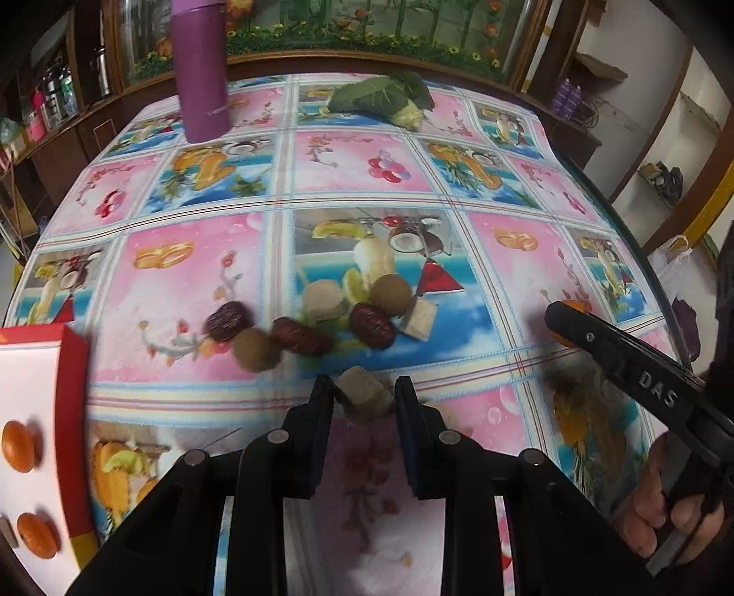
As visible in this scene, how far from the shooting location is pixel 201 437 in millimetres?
114

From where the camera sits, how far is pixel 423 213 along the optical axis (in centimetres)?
21.6

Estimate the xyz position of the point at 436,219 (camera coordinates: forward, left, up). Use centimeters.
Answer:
(21.5, -5.8, 7.3)

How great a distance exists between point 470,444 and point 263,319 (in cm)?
12.4

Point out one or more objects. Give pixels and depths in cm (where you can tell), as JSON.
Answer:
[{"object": "pale tan chunk", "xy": [364, 398], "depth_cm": 10.8}, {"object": "tall purple flask", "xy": [200, 69]}, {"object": "leafy green vegetable", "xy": [381, 99], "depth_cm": 28.4}, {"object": "red-rimmed white box", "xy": [32, 385]}, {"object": "fruit-print tablecloth", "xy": [459, 151], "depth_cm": 30.0}]

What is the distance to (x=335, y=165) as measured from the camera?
238 mm

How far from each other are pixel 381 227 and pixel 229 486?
0.604 ft

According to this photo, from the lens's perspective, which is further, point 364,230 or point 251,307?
point 364,230

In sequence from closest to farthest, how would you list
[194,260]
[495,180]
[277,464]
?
[277,464]
[194,260]
[495,180]

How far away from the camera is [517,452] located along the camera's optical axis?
130 mm

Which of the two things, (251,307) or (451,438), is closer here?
(451,438)

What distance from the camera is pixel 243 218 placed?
0.618 ft

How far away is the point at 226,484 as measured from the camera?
63 millimetres

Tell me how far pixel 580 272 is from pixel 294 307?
0.265 m

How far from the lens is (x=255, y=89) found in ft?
1.022

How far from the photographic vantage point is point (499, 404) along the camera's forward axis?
145mm

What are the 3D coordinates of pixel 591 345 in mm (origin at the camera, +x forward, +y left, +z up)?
(114, -121, -19)

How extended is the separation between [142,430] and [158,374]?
34mm
